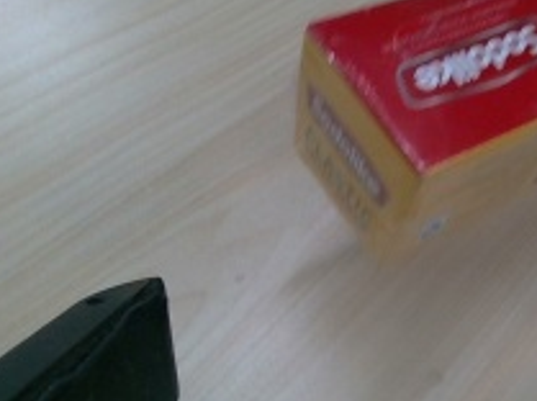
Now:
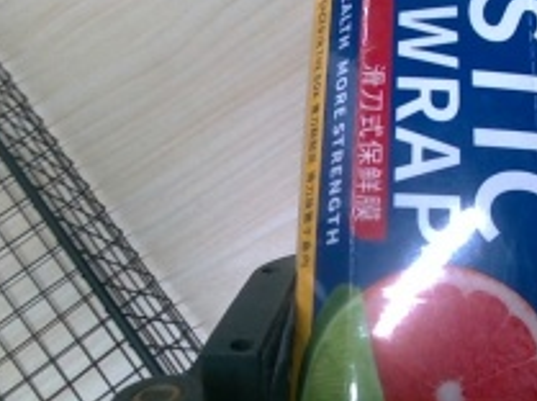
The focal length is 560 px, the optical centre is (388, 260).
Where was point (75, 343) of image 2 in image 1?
out of view
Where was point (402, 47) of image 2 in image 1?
out of view
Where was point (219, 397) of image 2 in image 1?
on the gripper
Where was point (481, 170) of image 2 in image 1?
moved
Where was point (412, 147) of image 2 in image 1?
moved
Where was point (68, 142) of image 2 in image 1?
out of view
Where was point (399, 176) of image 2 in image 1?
moved
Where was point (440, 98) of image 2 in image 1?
out of view
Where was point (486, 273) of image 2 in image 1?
moved
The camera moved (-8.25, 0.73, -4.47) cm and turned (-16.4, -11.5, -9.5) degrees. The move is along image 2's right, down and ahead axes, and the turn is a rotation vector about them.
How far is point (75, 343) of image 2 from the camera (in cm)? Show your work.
Match in image 1: out of view, so can't triangulate
Estimated depth ≈ 23.7 cm
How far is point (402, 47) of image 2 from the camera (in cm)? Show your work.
Match in image 1: out of view, so can't triangulate
Estimated depth ≈ 9.0 cm
